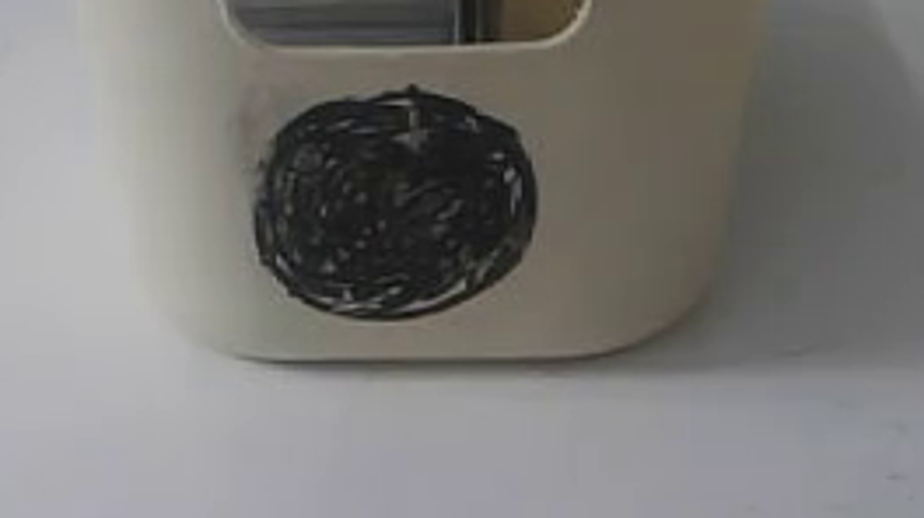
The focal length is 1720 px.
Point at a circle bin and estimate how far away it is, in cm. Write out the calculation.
Pixel: (505, 194)
Opposite edges: (78, 10), (761, 10)
Size in the image = 761 - 78 = 683 px
True size ~ 15.6 cm
Depth = focal length * true size / size in the image = 1720 * 15.6 / 683 = 39.3 cm
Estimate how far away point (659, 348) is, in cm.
44.6
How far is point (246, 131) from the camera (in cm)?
39.6
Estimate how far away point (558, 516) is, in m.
0.391
